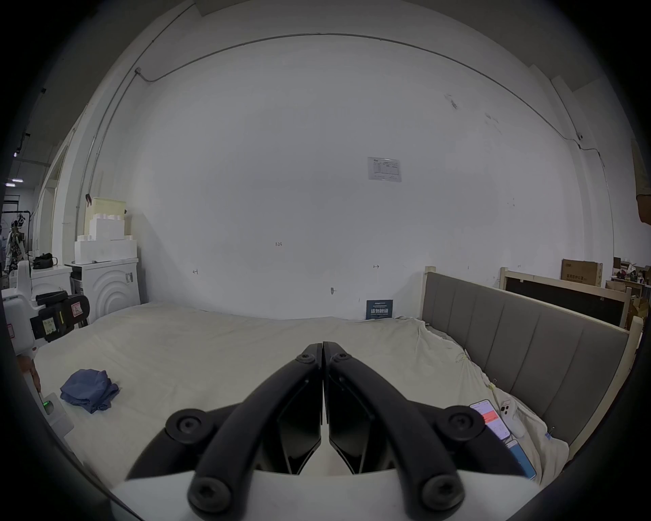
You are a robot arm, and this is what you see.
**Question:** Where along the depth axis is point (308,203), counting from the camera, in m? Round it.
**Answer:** About 1.16 metres from the camera.

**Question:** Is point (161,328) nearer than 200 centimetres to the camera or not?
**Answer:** Yes.

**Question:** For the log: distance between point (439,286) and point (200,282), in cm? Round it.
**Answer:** About 154 centimetres, straight-line.

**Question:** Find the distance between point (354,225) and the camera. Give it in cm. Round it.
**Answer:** The depth is 117 centimetres.

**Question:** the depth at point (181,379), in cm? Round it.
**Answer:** I'd estimate 44 centimetres.

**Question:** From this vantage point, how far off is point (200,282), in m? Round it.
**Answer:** Roughly 1.19 metres.

